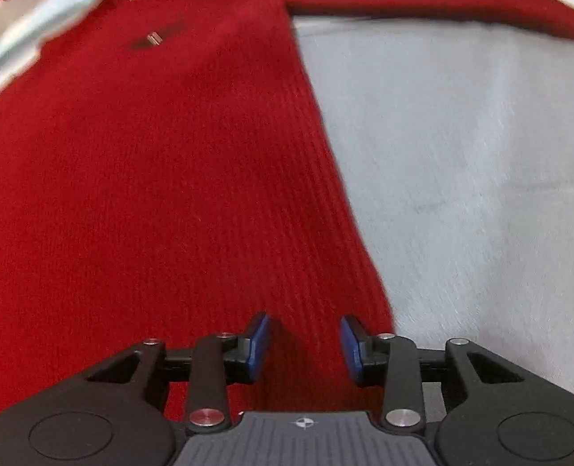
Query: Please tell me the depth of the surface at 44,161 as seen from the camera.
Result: approximately 9.7 inches
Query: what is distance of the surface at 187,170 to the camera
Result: approximately 8.0 inches
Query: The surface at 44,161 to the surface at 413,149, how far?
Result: approximately 12.3 inches
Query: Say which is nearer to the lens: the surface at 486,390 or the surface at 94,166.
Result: the surface at 486,390
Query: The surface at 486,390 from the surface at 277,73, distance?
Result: approximately 9.4 inches
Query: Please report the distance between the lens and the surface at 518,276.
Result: approximately 5.9 inches
